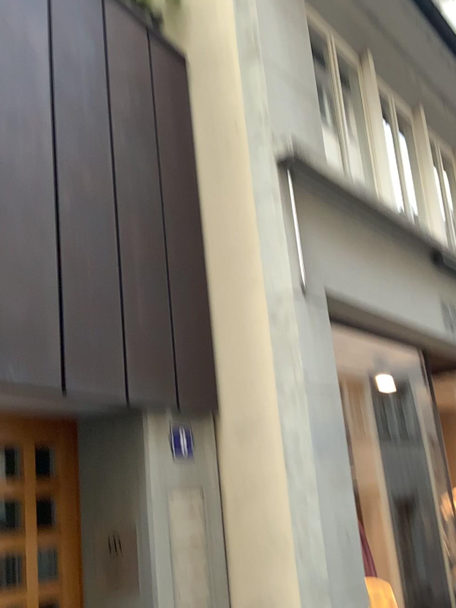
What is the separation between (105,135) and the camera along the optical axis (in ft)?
12.1

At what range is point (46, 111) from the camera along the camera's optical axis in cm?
331

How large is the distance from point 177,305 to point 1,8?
1.64 m

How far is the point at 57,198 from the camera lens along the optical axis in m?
3.25

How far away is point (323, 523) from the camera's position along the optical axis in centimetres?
377

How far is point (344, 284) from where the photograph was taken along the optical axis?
456 centimetres

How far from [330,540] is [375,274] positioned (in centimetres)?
186

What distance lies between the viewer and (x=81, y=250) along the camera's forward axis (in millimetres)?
3328

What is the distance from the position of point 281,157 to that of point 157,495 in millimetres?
2073

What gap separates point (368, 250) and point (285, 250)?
910mm

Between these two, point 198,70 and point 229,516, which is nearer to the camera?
point 229,516

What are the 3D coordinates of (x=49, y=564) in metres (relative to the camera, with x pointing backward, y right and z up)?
(-3.45, -0.82, -1.20)

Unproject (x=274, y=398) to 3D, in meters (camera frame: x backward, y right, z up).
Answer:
(-3.95, 0.25, -0.51)

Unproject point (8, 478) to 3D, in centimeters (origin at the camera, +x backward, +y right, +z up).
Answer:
(-332, -97, -77)

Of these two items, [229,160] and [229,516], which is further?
[229,160]

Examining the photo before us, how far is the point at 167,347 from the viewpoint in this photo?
12.5ft

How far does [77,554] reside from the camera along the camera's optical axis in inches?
140

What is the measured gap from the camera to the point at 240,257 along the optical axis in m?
4.27

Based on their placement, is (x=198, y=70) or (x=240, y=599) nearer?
(x=240, y=599)

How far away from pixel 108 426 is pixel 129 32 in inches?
85.3

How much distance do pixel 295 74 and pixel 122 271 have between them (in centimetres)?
203
